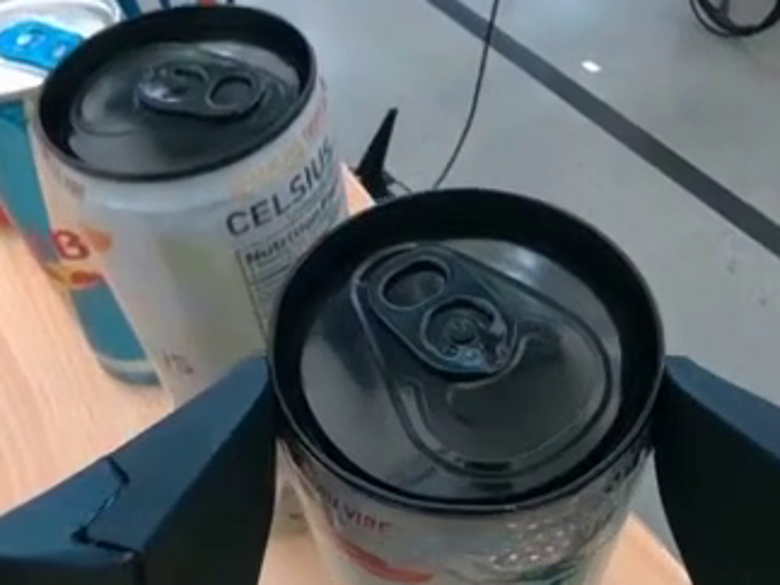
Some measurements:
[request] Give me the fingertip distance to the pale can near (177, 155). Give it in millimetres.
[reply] ~72 millimeters
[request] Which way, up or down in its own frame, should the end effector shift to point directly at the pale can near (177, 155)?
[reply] up
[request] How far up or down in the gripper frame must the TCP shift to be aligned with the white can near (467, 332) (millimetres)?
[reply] up: 7 millimeters
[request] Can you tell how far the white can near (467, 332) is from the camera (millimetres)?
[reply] ~109 millimeters
